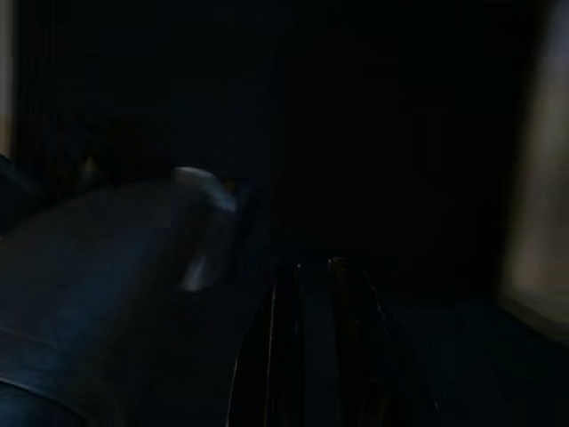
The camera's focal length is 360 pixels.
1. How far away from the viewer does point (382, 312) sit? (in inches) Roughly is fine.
3
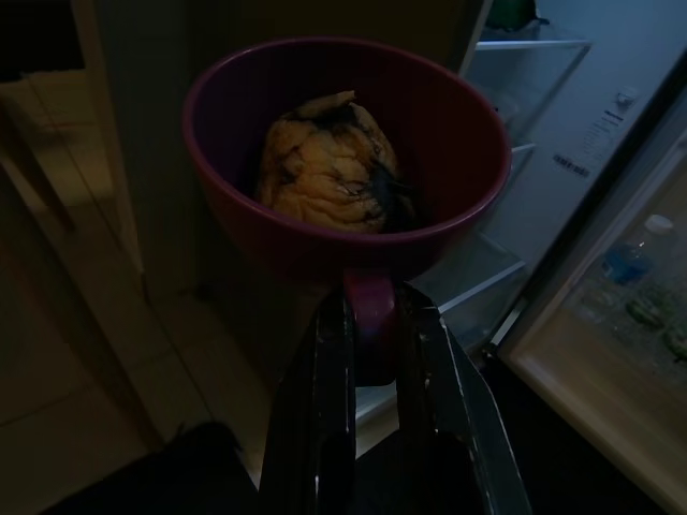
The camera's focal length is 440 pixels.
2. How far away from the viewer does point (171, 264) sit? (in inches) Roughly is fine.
34
